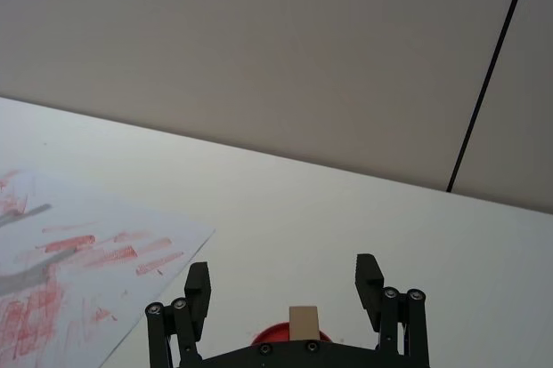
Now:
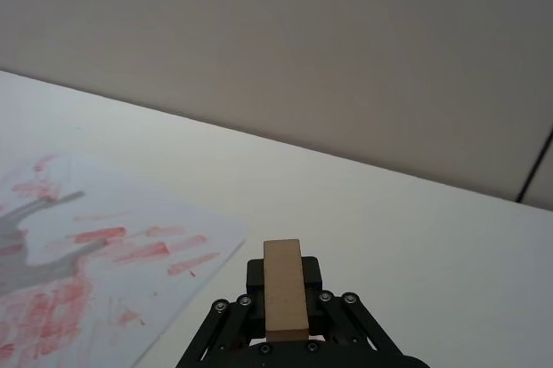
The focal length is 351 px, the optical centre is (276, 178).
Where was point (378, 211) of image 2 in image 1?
[326, 206]
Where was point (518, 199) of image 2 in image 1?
[448, 189]
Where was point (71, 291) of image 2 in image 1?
[45, 296]
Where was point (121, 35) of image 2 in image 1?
[80, 50]
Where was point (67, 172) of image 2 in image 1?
[32, 186]
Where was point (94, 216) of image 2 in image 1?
[63, 226]
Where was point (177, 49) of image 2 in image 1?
[136, 63]
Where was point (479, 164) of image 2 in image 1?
[414, 160]
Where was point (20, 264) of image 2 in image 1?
out of view
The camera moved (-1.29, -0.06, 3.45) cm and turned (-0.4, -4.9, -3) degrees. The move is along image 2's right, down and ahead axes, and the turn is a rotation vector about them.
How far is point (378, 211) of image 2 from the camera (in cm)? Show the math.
Match in image 1: (326, 206)
Lens distortion: small
With the camera's turn undone = (326, 206) rotated by (0.4, 4.9, 3) degrees = (356, 207)
Shift in x = 356 - 378 = -22 px
Pixels from centre = 356 - 276 = 80 px
Depth = (focal length * move right - pixels from centre * move ahead) / shift = (351 * (-1.29) - 80 * 3.45) / (-22) = (-452.79 - 276) / (-22) = -728.79 / (-22) = 33.1 cm
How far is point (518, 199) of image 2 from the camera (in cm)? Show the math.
Match in image 1: (448, 189)
Lens distortion: small
With the camera's turn undone = (448, 189) rotated by (0.4, 4.9, 3) degrees = (486, 197)
Shift in x = 486 - 518 = -32 px
Pixels from centre = 486 - 276 = 210 px
Depth = (focal length * move right - pixels from centre * move ahead) / shift = (351 * (-1.29) - 210 * 3.45) / (-32) = (-452.79 - 724.5) / (-32) = -1177.29 / (-32) = 36.8 cm
